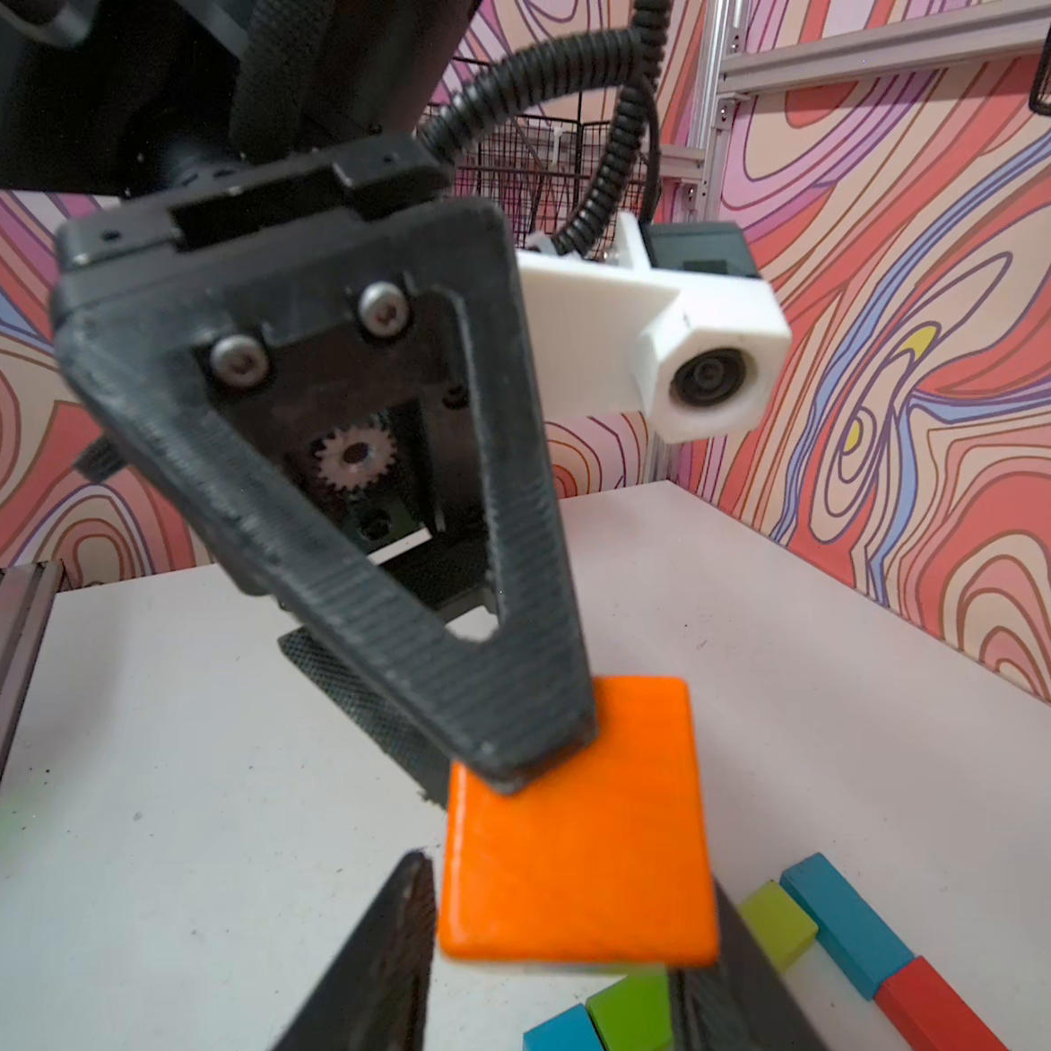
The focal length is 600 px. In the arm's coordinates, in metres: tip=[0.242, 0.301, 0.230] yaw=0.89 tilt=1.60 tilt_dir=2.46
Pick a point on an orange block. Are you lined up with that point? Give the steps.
Orange block: pixel (577, 830)
Spot straight below the gripper: (560, 880)
Offset right in the picture ≈ 0.000 m
Offset up in the picture ≈ -0.011 m (as if seen from straight overhead; perspective puts the point's pixel above the landing spot)
Picture right, in the arm's axes = (cos(yaw), sin(yaw)) = (cos(0.89), sin(0.89)) = (0.629, 0.777)
Picture up, in the arm's axes = (-sin(yaw), cos(yaw)) = (-0.777, 0.629)
Move = offset right * picture right + offset up * picture up = 0.000 * (0.629, 0.777) + (-0.011) * (-0.777, 0.629) = (0.009, -0.007) m
Goal = tip + move = (0.242, 0.301) + (0.009, -0.007) = (0.251, 0.294) m
Length of the move = sqrt(0.009^2 + (-0.007)^2) = 0.011 m
Lined up (within 0.02 m)? 0.011 < 0.02, so yes
